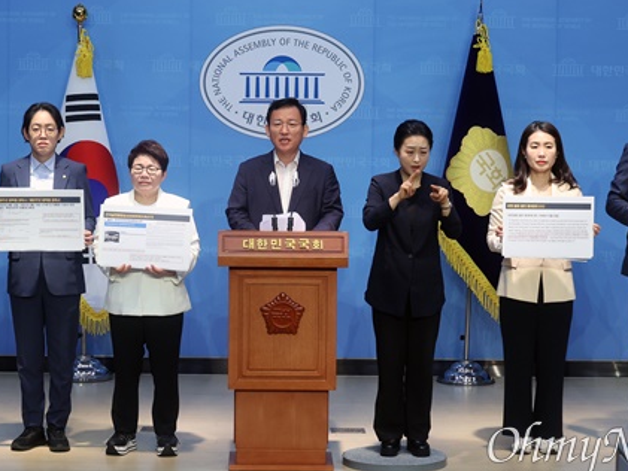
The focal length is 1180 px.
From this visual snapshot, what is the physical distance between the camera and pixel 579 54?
8017mm

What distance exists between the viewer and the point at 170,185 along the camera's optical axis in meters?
7.97

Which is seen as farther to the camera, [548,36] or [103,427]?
[548,36]

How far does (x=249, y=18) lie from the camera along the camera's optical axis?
7912mm

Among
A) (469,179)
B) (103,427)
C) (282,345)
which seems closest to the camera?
(282,345)

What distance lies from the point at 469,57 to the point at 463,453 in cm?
304

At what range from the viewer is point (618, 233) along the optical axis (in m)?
8.08

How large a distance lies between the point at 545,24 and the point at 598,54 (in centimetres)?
42

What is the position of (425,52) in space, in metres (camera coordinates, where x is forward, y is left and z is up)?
(7.97, -0.75, 1.23)

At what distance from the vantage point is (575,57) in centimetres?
802

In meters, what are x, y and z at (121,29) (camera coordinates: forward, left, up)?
(7.91, 1.29, 1.39)

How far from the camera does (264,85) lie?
25.8 feet

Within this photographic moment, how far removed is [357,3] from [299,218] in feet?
8.66

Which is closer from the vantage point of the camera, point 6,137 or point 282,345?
point 282,345

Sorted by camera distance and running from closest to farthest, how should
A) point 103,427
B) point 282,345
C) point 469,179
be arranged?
point 282,345
point 103,427
point 469,179

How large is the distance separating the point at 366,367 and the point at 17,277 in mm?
3007

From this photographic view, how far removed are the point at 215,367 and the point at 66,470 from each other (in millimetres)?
2699

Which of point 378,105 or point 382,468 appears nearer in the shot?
point 382,468

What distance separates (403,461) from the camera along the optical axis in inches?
216

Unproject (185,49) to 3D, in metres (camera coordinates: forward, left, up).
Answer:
(7.92, 0.86, 1.25)

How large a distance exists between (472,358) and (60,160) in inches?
136

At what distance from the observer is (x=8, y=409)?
22.3ft

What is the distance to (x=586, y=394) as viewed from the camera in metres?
7.50
